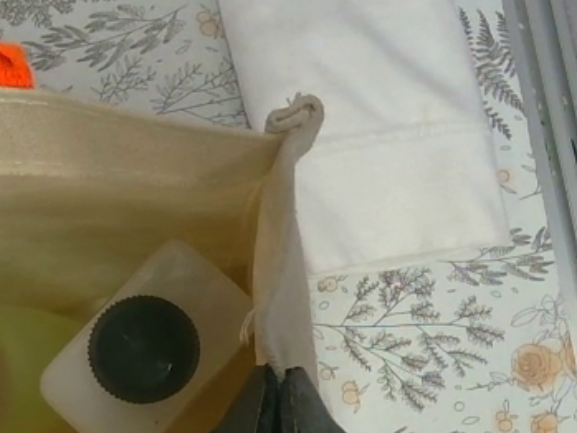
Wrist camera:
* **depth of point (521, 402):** 39.9 cm
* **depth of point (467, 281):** 41.0 cm
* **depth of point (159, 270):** 22.9 cm
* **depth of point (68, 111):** 15.9 cm
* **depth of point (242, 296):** 22.9 cm
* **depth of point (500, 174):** 42.7 cm
